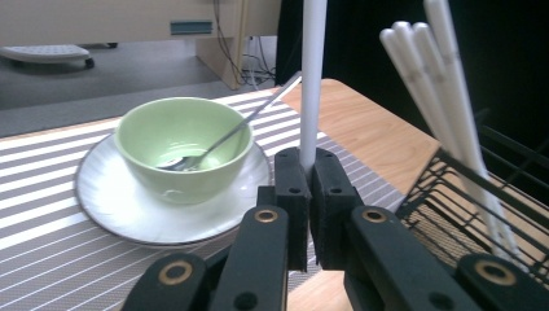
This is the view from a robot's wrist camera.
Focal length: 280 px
the white saucer @ (115, 214) depth estimate - 248 millimeters
the spoon @ (246, 122) observed depth - 281 millimeters
the green bowl @ (184, 147) z distance from camera - 308 millimeters
range to point (202, 14) - 1344 millimeters
